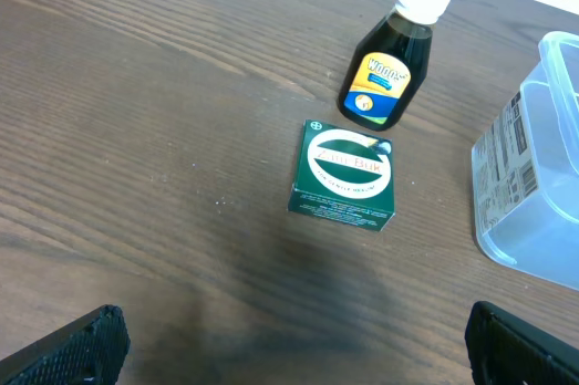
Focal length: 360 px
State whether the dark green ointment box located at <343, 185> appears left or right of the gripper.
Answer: right
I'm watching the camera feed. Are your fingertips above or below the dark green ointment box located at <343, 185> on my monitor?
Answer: below
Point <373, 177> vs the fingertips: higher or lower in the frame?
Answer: higher
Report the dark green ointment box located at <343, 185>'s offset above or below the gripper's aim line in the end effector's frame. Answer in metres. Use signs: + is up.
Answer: -0.020
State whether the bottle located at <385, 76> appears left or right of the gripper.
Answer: right
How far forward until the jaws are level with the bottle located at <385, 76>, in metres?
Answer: 0.193
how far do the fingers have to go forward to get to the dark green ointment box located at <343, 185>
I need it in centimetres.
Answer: 13.3
